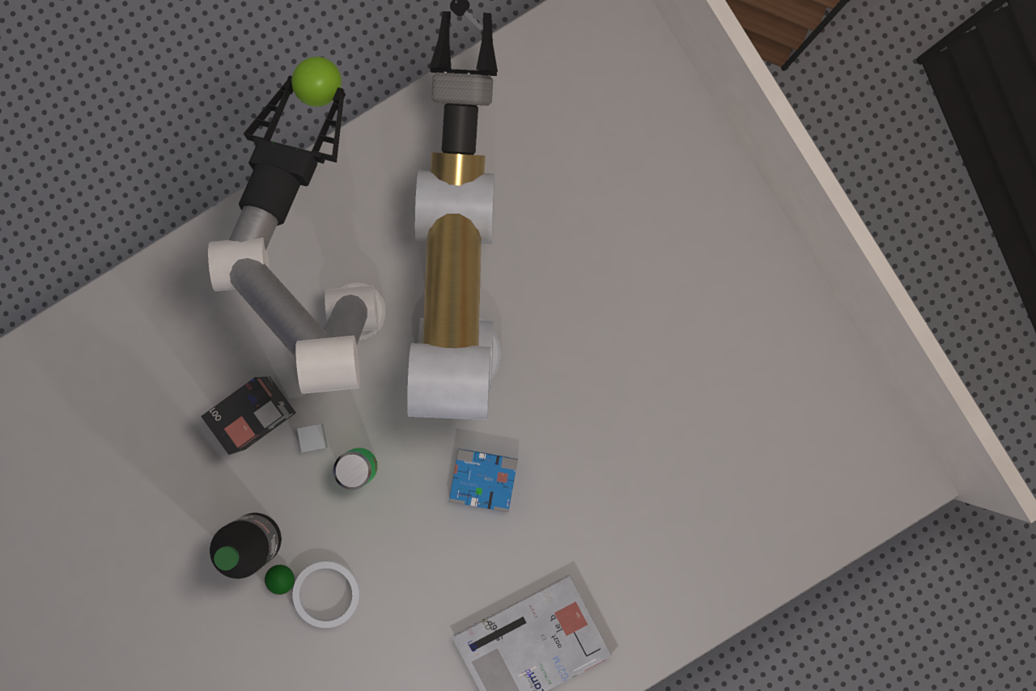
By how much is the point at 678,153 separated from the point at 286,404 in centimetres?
66.8

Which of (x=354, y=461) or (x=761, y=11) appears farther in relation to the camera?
(x=761, y=11)

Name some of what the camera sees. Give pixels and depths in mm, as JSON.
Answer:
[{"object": "key", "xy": [463, 10], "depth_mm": 2706}, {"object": "bottle", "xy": [245, 545], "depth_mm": 2756}]

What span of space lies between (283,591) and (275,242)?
1.641ft

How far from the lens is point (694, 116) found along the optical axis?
9.809ft

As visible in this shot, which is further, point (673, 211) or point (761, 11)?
point (761, 11)

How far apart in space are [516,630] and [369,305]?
51.7 centimetres

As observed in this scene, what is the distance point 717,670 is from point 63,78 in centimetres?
155.3

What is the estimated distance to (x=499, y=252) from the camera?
2.988 meters

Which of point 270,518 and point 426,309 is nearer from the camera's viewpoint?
point 426,309

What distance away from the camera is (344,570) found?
9.713 feet

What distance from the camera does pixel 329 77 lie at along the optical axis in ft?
8.636

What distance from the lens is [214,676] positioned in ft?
9.787

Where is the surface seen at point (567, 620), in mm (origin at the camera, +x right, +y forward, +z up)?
(71, 2955, -392)

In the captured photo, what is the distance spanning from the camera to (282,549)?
117.51 inches

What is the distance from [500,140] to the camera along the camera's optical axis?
9.809 feet

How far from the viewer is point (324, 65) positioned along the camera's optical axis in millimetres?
2635

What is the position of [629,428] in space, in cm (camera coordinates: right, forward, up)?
(16.0, 298.6, -12.0)
